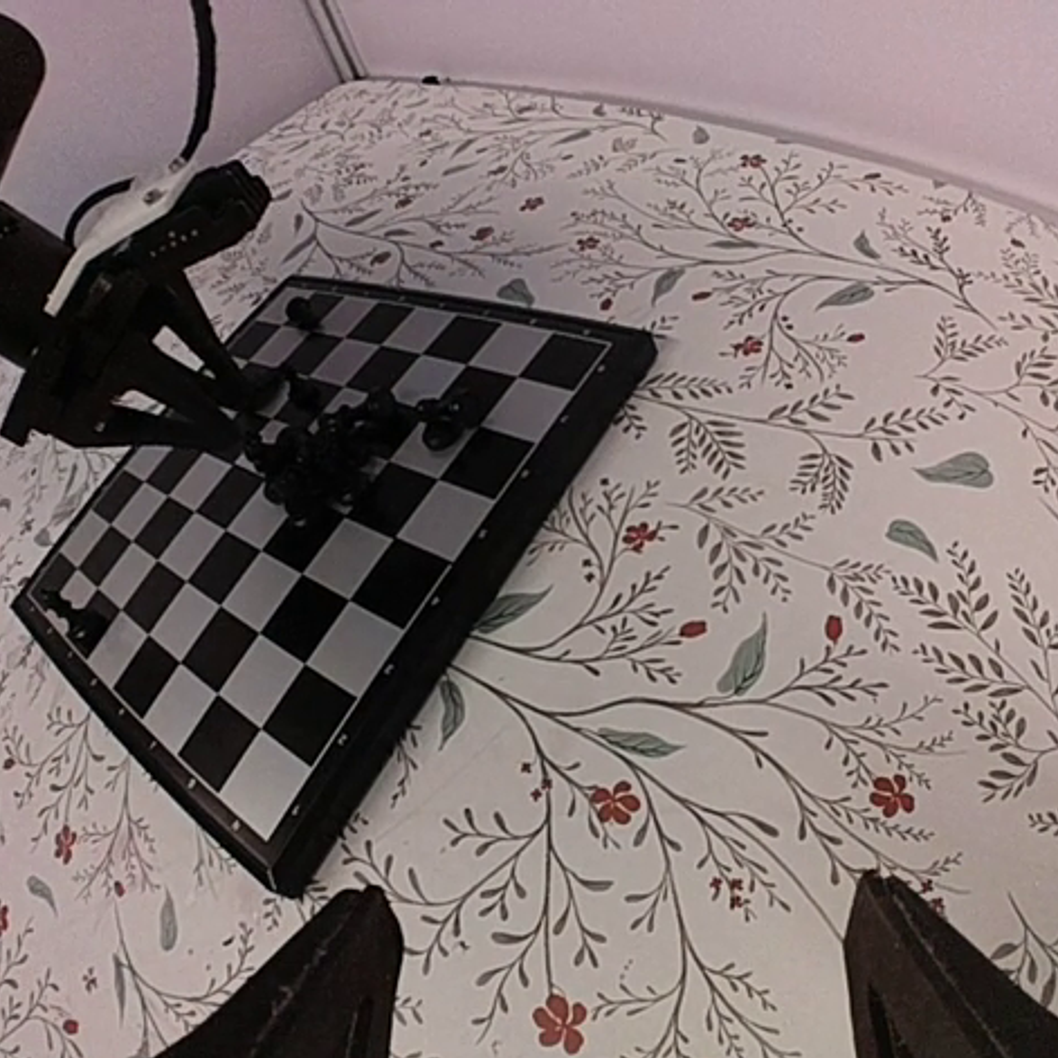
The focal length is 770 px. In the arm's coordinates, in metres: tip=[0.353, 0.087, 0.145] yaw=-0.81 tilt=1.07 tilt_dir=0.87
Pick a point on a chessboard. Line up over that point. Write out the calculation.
Chessboard: at (272, 652)
Where the gripper would land: (714, 970)
Error right in the picture ≈ -0.166 m
Error up in the picture ≈ 0.121 m
Picture right, in the arm's axes = (cos(yaw), sin(yaw)) = (cos(-0.81), sin(-0.81)) = (0.689, -0.724)
Picture up, in the arm's axes = (-sin(yaw), cos(yaw)) = (0.724, 0.689)
Move = error right × picture right + error up × picture up = -0.166 × (0.689, -0.724) + 0.121 × (0.724, 0.689) = (-0.027, 0.204) m
New position = tip + move = (0.353, 0.087) + (-0.027, 0.204) = (0.326, 0.291) m
Length of the move = √((-0.027)² + 0.204²) = 0.206 m
Lined up before the move (within 0.02 m)? 0.206 ≥ 0.02, so no
